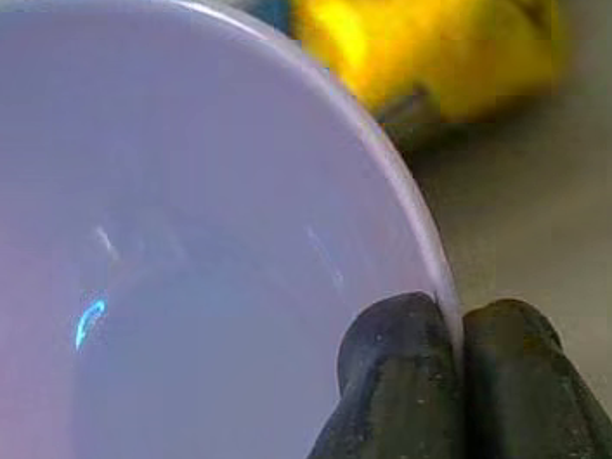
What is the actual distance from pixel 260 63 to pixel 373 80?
0.427 feet

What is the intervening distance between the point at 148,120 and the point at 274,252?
0.035 m

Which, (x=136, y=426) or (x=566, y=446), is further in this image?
(x=136, y=426)

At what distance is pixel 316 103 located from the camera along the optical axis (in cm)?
10.8

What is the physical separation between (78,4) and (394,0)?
13.9 cm

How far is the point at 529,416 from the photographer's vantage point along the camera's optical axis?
2.57 inches

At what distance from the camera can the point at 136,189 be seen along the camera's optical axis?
0.150m

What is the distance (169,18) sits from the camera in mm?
121

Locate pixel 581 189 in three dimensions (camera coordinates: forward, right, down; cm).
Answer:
(21.9, 8.8, -1.3)

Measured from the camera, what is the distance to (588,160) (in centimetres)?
22.4

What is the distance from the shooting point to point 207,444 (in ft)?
0.478

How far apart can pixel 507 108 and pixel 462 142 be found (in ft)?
0.070

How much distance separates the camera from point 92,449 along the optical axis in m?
0.157

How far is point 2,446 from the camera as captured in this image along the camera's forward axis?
0.520ft

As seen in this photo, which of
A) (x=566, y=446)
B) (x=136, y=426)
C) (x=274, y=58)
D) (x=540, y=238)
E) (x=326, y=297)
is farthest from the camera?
(x=540, y=238)

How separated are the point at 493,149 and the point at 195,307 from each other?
146 mm

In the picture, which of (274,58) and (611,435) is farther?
(274,58)

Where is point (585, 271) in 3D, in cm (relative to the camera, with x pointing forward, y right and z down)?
(19.8, 8.1, 1.2)

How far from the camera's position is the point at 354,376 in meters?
0.076

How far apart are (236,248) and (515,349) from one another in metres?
0.080

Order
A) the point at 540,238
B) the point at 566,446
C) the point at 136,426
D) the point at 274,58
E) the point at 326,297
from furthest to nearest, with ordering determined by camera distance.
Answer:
the point at 540,238
the point at 136,426
the point at 326,297
the point at 274,58
the point at 566,446

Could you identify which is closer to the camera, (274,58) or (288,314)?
(274,58)

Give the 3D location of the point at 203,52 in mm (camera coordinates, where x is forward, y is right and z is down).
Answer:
(122, -17, -29)
